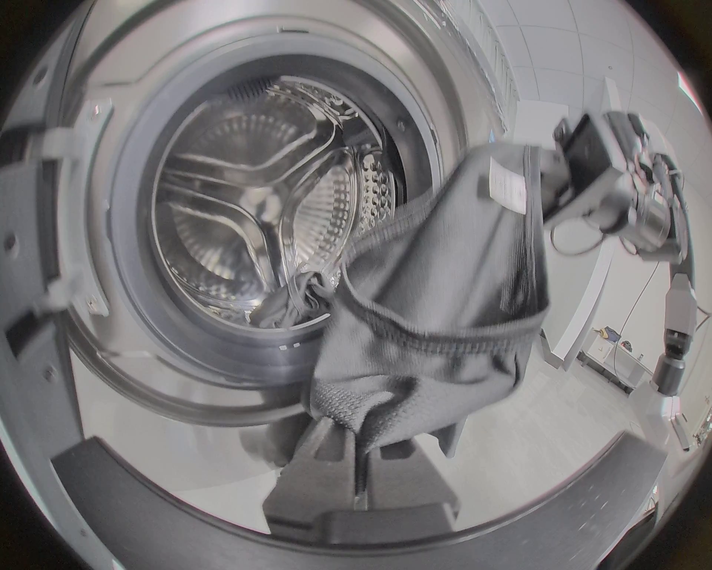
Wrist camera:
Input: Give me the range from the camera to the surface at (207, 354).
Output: 14 cm
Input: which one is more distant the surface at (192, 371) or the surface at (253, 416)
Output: the surface at (253, 416)
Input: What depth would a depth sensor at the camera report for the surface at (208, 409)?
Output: 15 cm
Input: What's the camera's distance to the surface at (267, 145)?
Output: 32 cm
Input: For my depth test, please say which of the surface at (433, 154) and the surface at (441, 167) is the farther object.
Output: the surface at (441, 167)
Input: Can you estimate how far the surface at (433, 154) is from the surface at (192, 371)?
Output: 33 cm
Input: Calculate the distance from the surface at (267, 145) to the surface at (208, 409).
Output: 45 cm
